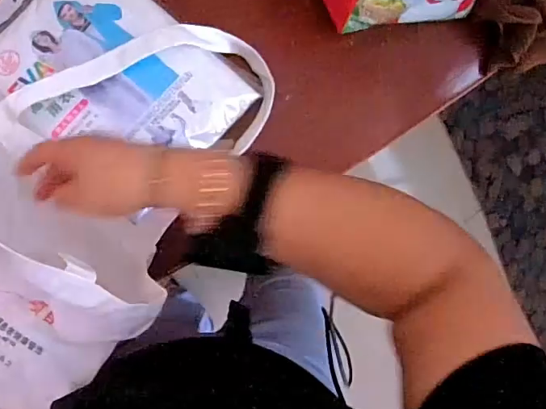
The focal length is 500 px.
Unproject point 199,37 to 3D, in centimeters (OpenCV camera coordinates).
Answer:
(-6.4, -15.8, 44.9)

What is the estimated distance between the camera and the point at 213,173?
319mm

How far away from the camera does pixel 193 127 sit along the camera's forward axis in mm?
449

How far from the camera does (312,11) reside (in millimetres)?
508

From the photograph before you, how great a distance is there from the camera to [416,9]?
1.445 ft

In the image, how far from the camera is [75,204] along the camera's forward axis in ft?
1.152

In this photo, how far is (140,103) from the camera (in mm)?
434

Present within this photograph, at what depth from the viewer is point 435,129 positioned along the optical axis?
5.251 ft

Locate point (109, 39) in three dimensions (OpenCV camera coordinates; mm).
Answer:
(-148, -156, 431)

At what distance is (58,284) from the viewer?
33.5 centimetres

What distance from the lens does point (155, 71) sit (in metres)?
0.437
